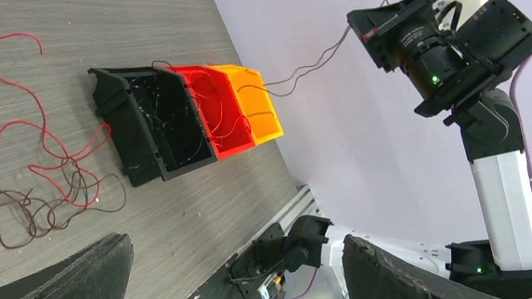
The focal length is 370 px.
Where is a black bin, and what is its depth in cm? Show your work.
Pixel: (162, 113)
Opposite edges: (112, 131), (192, 99)
Apparent size = sqrt((192 - 112)**2 + (131 - 99)**2) = 86 px
True size ~ 13.0 cm
Distance from the camera = focal length * true size / apparent size = 370 * 13.0 / 86 = 55.9 cm
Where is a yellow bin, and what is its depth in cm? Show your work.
Pixel: (246, 81)
Opposite edges: (231, 65), (275, 137)
Apparent size = sqrt((275 - 231)**2 + (137 - 65)**2) = 84 px
True size ~ 17.3 cm
Distance from the camera = focal length * true size / apparent size = 370 * 17.3 / 84 = 76.2 cm
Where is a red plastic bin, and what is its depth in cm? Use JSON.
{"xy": [221, 113], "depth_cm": 66.4}
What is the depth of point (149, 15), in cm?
65.4
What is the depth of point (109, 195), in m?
0.493
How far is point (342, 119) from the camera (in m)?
0.851
